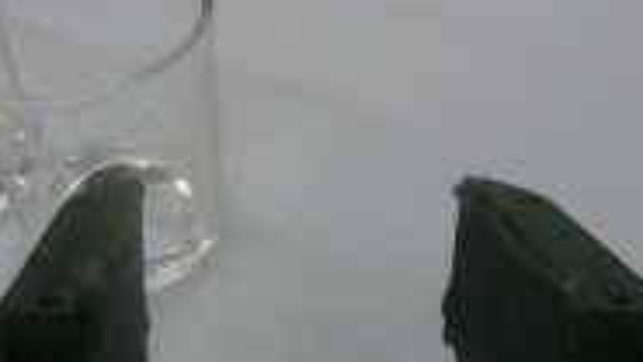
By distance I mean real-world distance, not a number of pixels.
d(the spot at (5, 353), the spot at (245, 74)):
24.4 centimetres.
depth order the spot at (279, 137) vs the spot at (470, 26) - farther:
The spot at (470, 26).
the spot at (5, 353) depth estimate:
6.9 centimetres.
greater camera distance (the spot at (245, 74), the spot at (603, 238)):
The spot at (245, 74).
